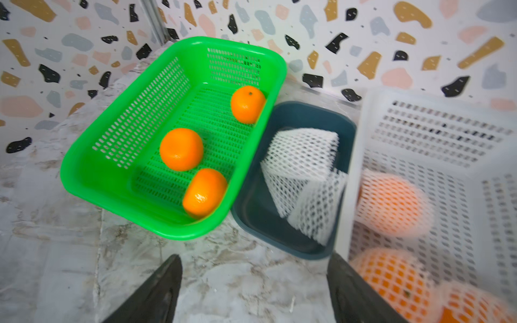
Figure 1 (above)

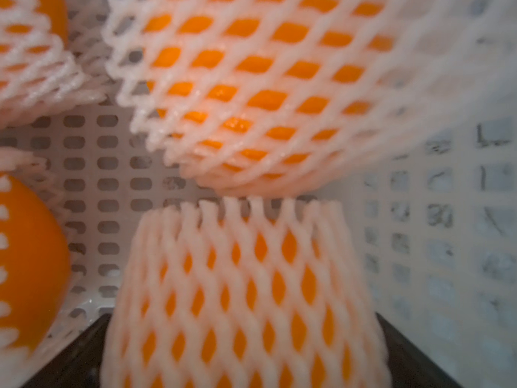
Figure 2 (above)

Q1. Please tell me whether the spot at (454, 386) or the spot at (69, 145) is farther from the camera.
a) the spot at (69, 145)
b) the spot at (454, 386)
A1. a)

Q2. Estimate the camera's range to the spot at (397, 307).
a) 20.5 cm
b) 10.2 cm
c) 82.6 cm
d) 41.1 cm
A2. b)

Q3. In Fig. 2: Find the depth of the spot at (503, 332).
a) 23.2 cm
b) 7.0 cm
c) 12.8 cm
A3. b)

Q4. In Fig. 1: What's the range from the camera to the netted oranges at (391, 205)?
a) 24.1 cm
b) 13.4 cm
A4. a)

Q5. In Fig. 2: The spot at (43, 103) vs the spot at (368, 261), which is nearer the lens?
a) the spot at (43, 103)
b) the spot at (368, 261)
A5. a)

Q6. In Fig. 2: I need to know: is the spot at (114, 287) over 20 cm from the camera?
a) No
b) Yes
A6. a)

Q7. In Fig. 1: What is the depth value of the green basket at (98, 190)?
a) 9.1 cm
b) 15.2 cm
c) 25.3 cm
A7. c)

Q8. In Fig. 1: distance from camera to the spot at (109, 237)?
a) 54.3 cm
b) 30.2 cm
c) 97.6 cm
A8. b)

